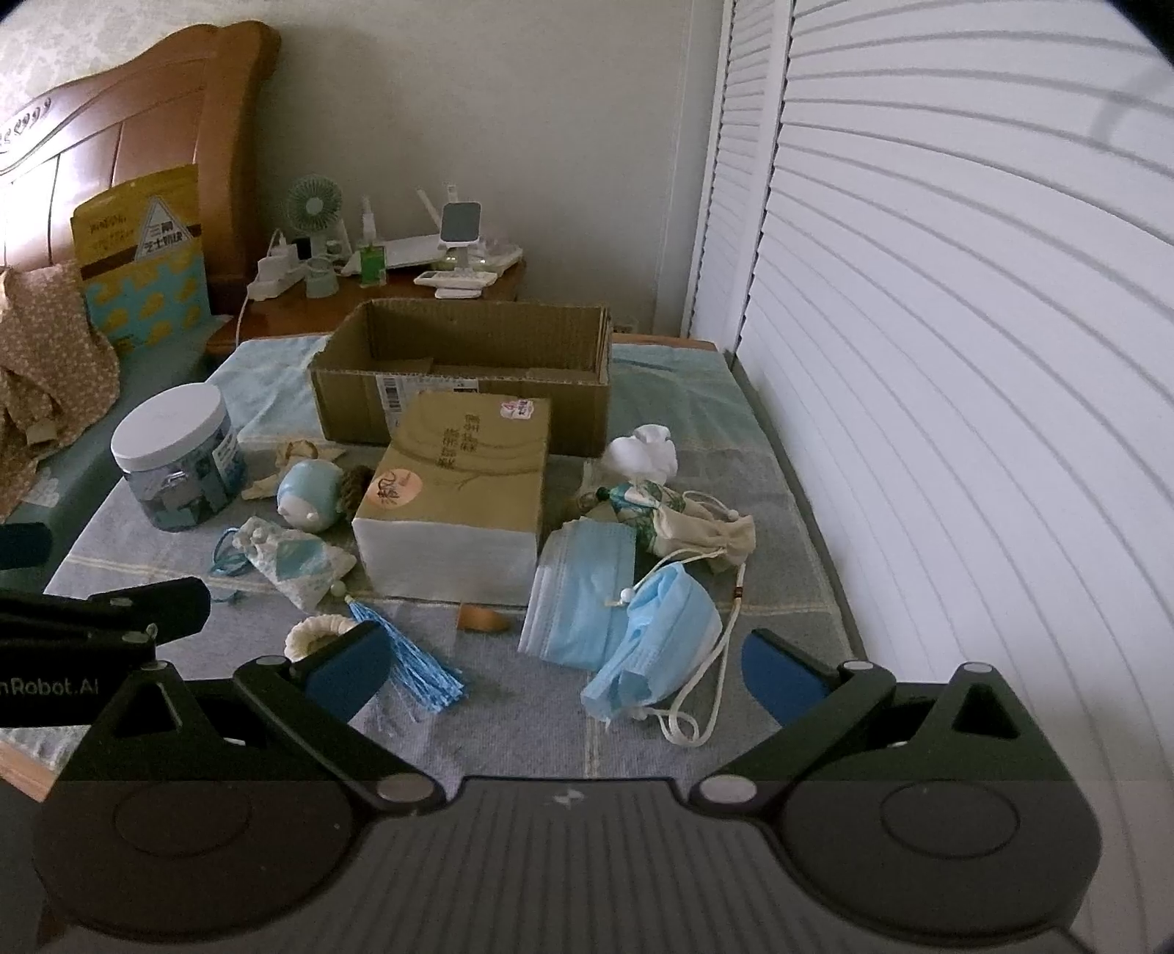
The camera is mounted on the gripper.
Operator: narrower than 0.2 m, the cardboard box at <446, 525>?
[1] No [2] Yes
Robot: 2
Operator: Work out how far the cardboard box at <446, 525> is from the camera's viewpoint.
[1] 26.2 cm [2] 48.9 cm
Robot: 1
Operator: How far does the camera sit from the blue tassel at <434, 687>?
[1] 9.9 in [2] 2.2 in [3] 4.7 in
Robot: 1
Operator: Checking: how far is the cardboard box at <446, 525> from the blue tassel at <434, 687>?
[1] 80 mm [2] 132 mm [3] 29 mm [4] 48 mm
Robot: 1
